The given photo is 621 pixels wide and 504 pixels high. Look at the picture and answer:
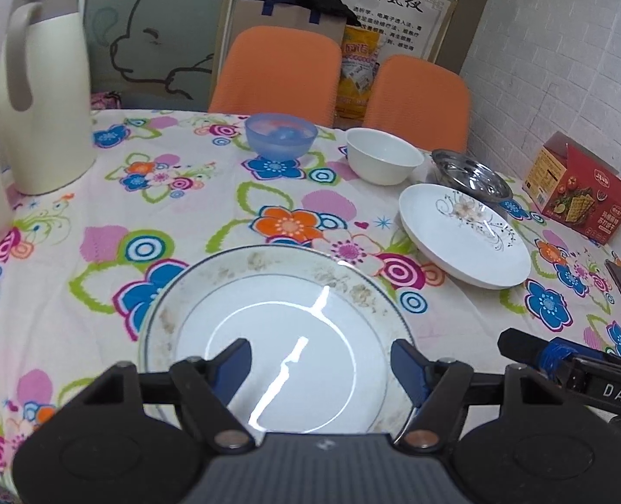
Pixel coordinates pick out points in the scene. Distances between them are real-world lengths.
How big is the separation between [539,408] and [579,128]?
0.94 metres

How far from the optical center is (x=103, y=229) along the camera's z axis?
0.886ft

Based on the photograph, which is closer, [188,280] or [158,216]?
[188,280]

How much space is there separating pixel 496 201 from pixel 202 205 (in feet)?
1.26

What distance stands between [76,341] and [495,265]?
0.42 metres

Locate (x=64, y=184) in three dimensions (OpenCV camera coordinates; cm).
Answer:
(-30.1, -8.6, 30.3)

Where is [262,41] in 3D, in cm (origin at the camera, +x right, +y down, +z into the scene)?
(-14.9, -61.8, 79.8)

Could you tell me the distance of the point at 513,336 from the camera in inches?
6.60

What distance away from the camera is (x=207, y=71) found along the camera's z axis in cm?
127.1

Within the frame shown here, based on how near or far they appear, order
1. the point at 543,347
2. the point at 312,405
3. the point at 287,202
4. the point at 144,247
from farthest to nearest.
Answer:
the point at 287,202 → the point at 144,247 → the point at 312,405 → the point at 543,347

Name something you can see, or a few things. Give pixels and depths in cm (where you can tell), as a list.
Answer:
- red cracker box (579,195): 46.4 cm
- gold-rimmed white plate (275,321): 23.0 cm
- white floral plate (462,238): 37.6 cm
- flowered tablecloth (80,282): 22.1 cm
- blue bowl (280,136)
- cream thermos jug (43,95)

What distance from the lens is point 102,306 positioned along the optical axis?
0.21 meters

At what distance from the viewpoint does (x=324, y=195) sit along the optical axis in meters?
0.38

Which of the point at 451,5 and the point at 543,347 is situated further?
the point at 451,5

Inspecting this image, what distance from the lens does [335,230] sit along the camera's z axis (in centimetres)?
33.3

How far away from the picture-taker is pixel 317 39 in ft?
2.62

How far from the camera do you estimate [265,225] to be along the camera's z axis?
318 millimetres

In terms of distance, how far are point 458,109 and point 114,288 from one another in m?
1.08
